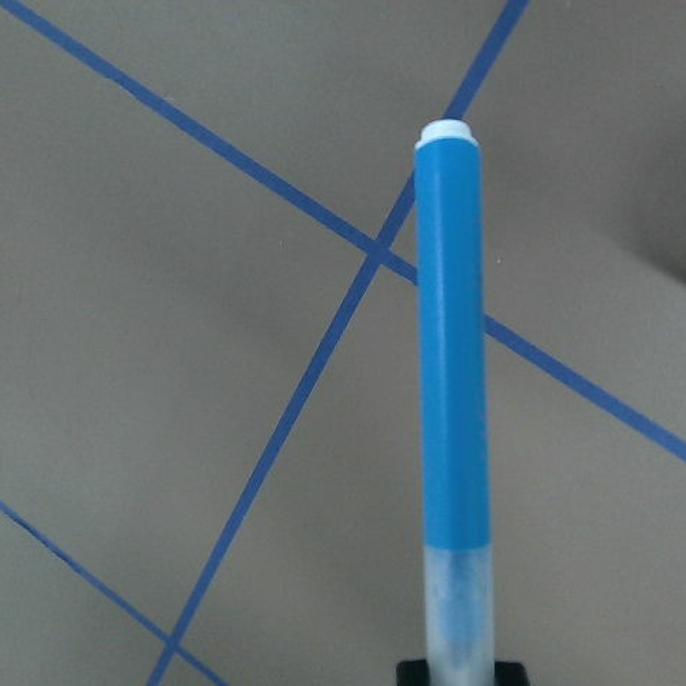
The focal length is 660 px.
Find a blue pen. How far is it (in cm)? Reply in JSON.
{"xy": [449, 182], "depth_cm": 14.3}
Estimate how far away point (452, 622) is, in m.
0.142
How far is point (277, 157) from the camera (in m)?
0.407
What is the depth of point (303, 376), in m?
0.445
